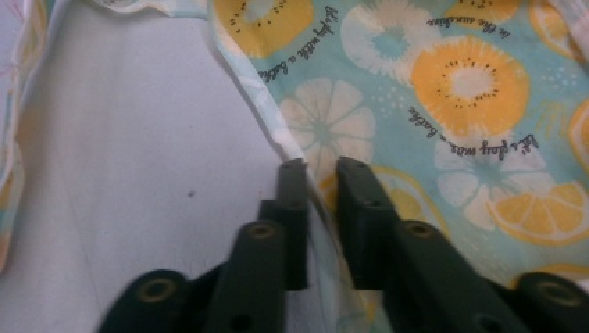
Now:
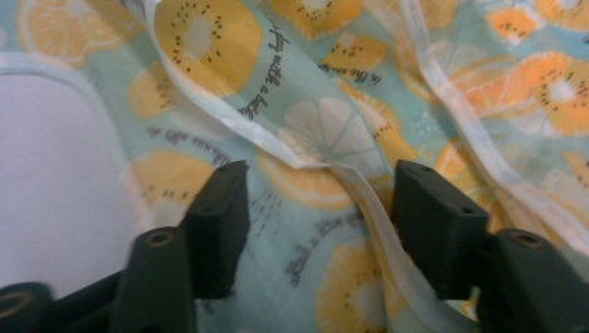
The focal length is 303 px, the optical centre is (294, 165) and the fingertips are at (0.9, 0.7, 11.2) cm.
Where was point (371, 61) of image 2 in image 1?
[503, 14]
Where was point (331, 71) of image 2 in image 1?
[454, 22]
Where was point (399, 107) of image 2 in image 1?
[533, 60]
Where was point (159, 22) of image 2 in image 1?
out of view
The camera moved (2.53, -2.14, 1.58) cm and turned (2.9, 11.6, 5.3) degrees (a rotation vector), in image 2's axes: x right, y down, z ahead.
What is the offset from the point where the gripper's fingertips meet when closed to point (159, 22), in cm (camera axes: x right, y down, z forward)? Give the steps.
Same point in image 1: out of view, so can't triangulate
Depth by eye ≈ 10.7 cm
Right of the camera = (x - centre x) * depth / focal length = (159 - 294) * 10.7 / 303 = -4.8 cm
Down from the camera = (y - centre y) * depth / focal length = (22 - 165) * 10.7 / 303 = -5.0 cm
From the fingertips = (right, down, depth) - fingertips = (-4.8, -5.0, 10.7) - (0.9, 0.7, 11.2) = (-5.7, -5.7, -0.5) cm
Would the fingertips close on that exact spot? no
